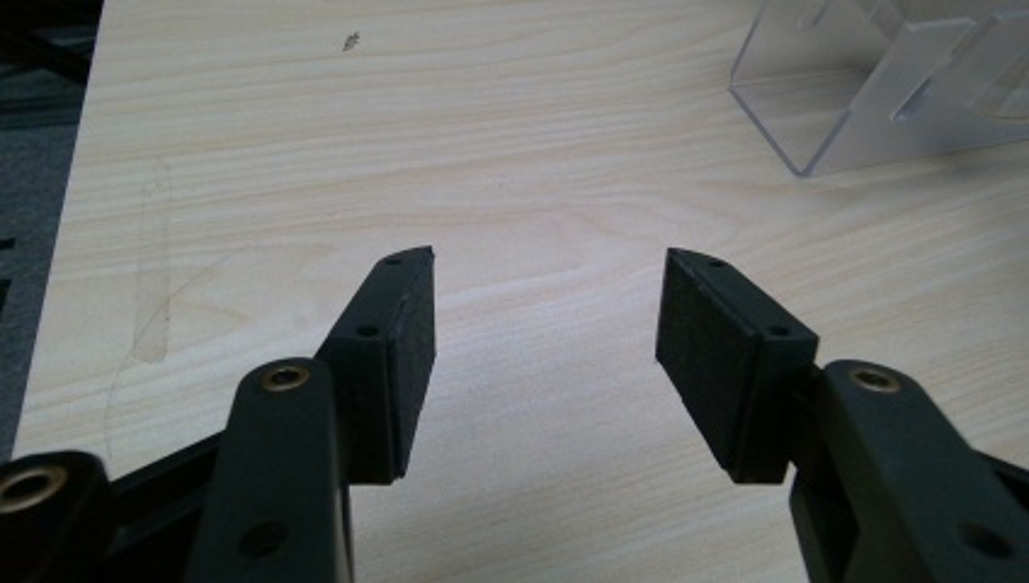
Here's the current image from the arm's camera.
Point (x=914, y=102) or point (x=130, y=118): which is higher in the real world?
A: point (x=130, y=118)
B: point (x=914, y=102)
B
